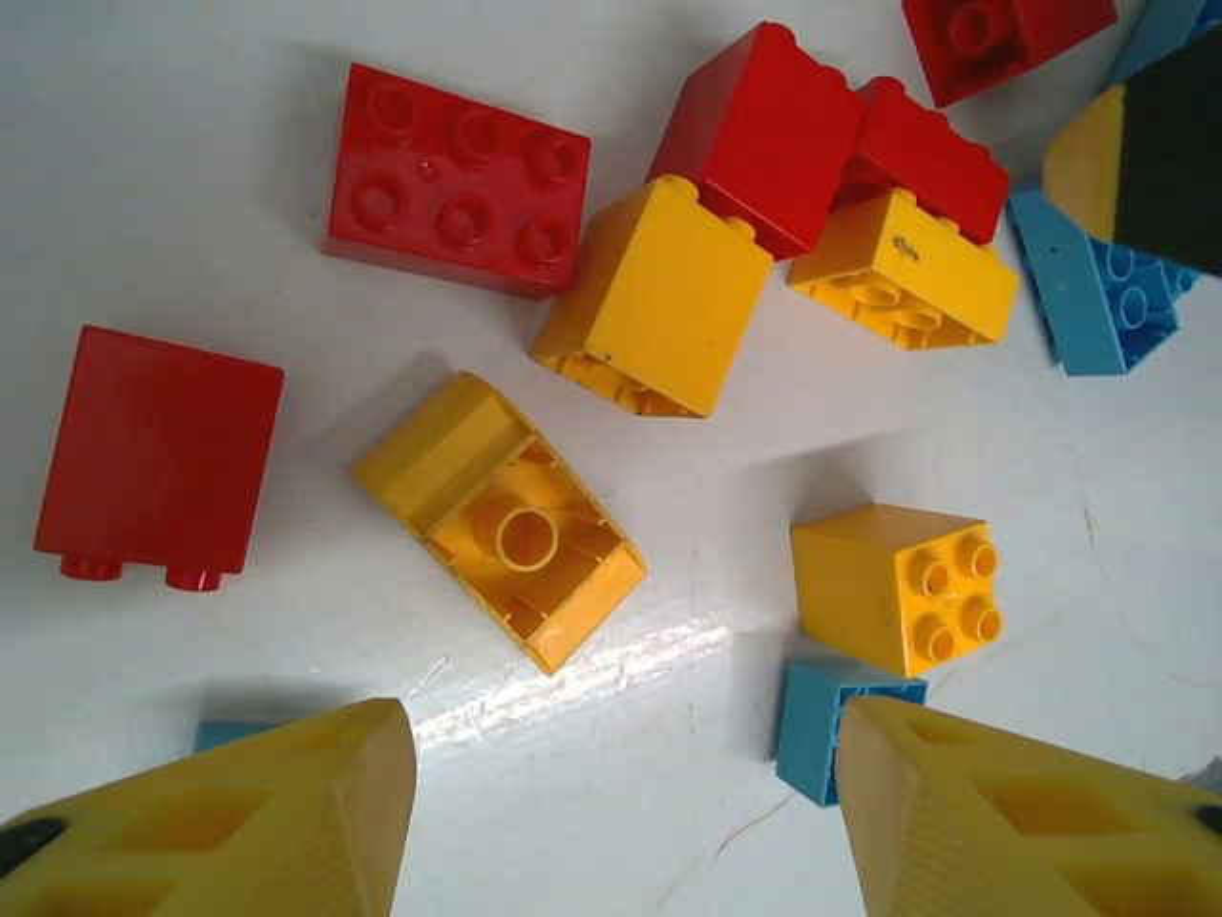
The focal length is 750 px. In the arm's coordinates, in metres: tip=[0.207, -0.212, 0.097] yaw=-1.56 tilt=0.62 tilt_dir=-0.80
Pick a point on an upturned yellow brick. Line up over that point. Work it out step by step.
Upturned yellow brick: pixel (520, 533)
Going straight down, the gripper lands at: (454, 604)
Offset right in the picture ≈ 0.009 m
Offset up in the picture ≈ 0.018 m
Picture right, in the arm's axes = (cos(yaw), sin(yaw)) = (cos(-1.56), sin(-1.56)) = (0.011, -1.000)
Picture up, in the arm's axes = (-sin(yaw), cos(yaw)) = (1.000, 0.011)
Move = offset right · picture right + offset up · picture up = 0.009 · (0.011, -1.000) + 0.018 · (1.000, 0.011) = (0.018, -0.009) m
Goal = tip + move = (0.207, -0.212) + (0.018, -0.009) = (0.225, -0.221) m
Length of the move = √(0.018² + (-0.009)²) = 0.02012 m
Lined up to begin with (within 0.02 m)? 0.02012 ≥ 0.02, so no
